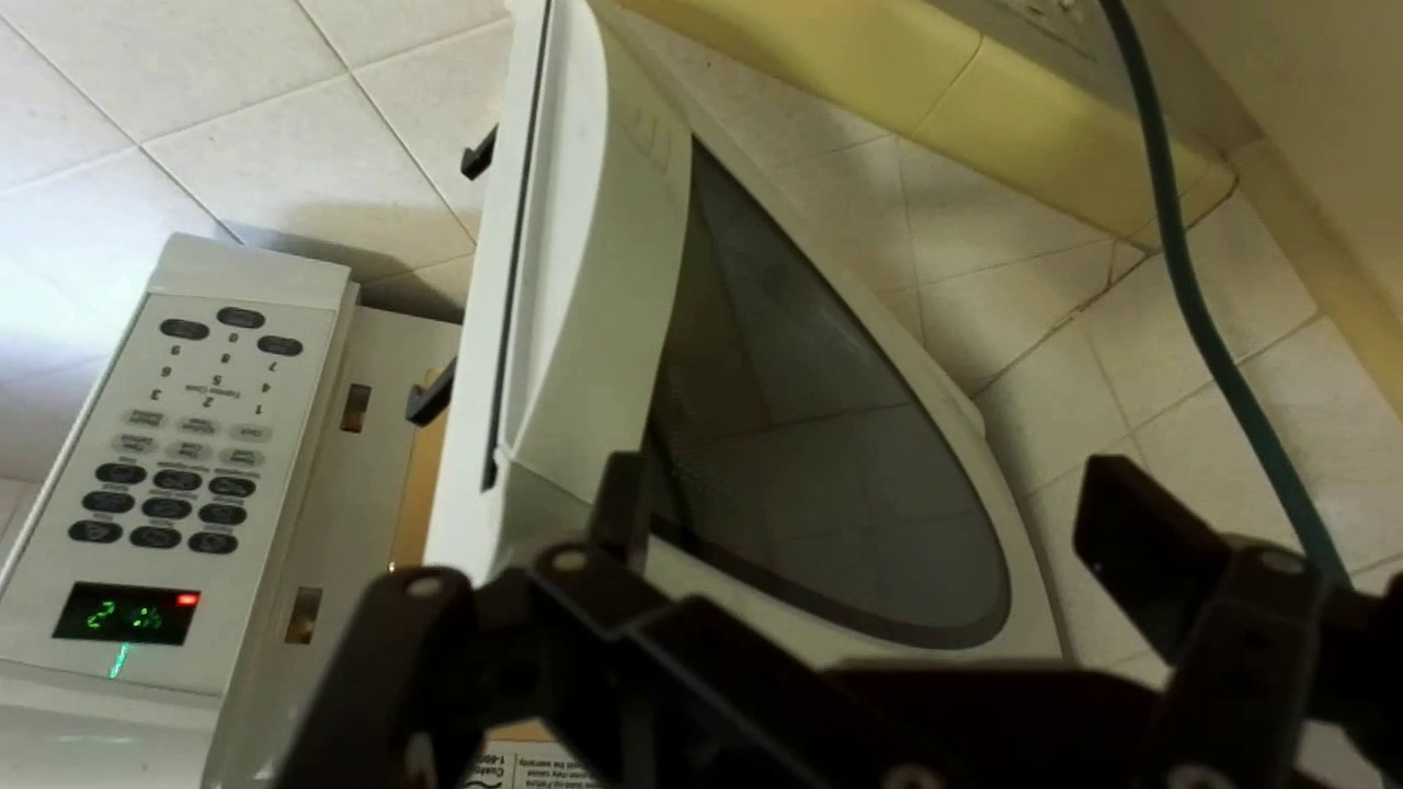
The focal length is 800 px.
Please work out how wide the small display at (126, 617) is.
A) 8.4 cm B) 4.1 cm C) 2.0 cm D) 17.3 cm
C) 2.0 cm
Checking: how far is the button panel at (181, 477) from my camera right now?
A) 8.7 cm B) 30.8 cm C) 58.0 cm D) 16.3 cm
B) 30.8 cm
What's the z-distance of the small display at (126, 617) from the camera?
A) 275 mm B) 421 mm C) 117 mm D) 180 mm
A) 275 mm
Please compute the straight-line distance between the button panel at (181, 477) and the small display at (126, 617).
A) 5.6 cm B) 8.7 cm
A) 5.6 cm
